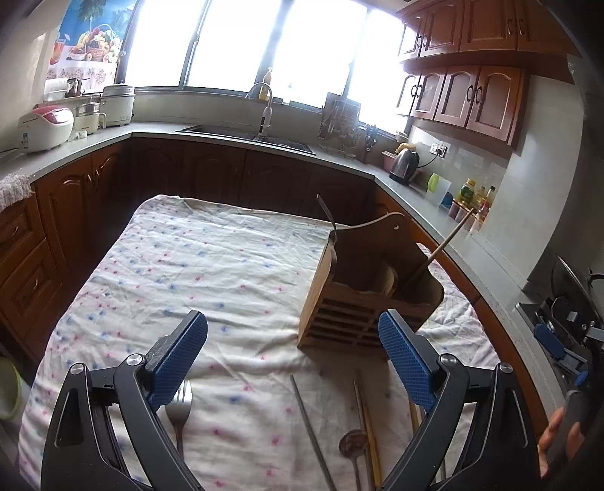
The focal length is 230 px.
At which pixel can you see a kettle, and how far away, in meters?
(406, 164), 1.234 meters

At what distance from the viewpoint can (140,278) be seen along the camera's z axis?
29.8cm

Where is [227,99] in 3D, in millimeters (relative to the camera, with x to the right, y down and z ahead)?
(-458, -1083, 1412)

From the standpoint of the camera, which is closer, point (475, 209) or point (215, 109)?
point (475, 209)

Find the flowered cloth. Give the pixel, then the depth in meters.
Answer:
(211,264), 0.372 meters

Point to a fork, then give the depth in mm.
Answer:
(180, 408), 171 mm

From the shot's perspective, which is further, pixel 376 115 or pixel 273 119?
pixel 376 115

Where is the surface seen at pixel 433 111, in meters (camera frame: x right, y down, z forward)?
(0.865, -0.828, 1.037)

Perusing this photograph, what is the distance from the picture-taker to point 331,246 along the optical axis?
0.243 metres

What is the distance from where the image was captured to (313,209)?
1.319 m

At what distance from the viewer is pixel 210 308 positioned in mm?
298

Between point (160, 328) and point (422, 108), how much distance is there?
170.8 cm

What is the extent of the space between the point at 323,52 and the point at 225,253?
189.0 centimetres

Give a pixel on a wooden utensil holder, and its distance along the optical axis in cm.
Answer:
(362, 298), 23.0 cm

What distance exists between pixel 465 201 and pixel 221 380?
4.574ft

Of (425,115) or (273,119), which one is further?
(273,119)

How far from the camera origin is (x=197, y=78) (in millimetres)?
1430

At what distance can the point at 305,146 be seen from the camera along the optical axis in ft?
4.704

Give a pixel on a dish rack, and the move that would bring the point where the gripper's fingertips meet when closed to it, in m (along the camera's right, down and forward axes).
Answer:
[342, 121], offset (0.348, -0.886, 1.252)

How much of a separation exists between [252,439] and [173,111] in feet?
6.447

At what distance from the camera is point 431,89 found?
3.409 feet

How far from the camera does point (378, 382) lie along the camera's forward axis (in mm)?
256

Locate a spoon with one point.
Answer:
[353, 446]
